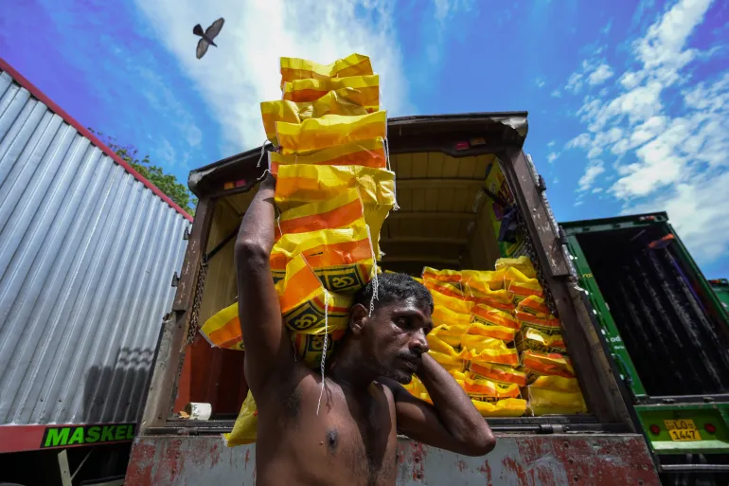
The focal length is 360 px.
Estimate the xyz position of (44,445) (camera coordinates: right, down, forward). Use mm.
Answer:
(-2988, 1889, 3332)

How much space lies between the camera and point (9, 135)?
366 cm

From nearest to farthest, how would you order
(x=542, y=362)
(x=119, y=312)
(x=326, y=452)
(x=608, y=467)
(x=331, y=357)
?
(x=326, y=452) → (x=331, y=357) → (x=608, y=467) → (x=542, y=362) → (x=119, y=312)

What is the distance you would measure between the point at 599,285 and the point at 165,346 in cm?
536

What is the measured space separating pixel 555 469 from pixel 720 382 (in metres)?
2.82

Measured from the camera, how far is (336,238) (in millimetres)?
1303

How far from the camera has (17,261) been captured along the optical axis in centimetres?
352

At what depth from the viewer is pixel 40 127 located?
4.03 metres

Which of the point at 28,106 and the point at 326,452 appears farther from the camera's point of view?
the point at 28,106

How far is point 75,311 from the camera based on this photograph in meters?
4.04

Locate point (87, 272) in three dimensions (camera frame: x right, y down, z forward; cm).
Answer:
(-331, 35, 427)

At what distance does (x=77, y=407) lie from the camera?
384 cm

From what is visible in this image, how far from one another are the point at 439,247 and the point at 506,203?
7.82 ft

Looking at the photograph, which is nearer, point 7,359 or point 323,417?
point 323,417

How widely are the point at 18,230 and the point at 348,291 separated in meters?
4.04

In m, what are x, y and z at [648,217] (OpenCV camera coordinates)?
(3.33, -0.30, 4.19)

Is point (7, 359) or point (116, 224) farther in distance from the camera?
point (116, 224)

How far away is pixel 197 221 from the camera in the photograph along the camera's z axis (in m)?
3.85

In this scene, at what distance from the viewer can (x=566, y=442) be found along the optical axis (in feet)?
7.21

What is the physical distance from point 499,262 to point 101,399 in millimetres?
4791

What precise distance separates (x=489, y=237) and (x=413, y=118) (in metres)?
2.26

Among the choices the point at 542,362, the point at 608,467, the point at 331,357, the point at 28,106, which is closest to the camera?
the point at 331,357

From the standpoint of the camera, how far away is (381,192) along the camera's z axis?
152 cm
